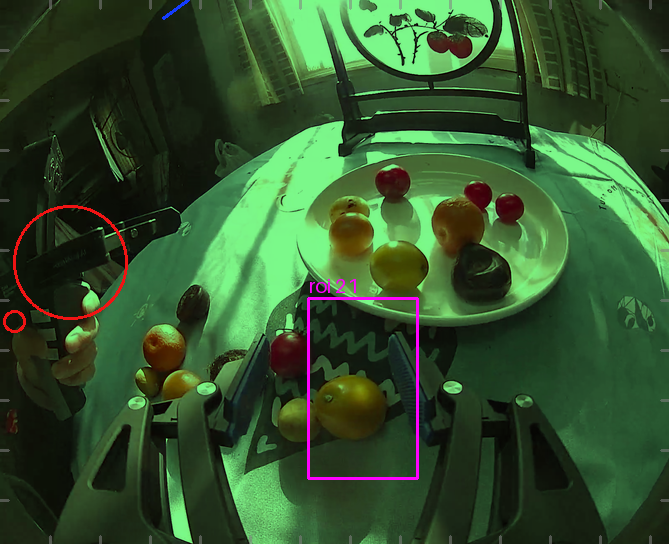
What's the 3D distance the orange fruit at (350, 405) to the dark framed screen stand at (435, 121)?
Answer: 476 millimeters.
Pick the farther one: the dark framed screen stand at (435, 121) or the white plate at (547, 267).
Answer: The dark framed screen stand.
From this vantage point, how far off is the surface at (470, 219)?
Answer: 172 millimeters.
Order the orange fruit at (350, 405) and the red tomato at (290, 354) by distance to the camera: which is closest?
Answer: The orange fruit.
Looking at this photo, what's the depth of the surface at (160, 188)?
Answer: 1554 millimeters.
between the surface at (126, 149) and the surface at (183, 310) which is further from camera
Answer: The surface at (126, 149).
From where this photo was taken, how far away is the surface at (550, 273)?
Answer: 130 millimeters.
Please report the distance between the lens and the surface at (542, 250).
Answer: 164 millimeters.
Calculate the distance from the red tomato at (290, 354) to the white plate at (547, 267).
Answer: 198 millimeters.
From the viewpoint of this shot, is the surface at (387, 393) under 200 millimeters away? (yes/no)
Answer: Yes.
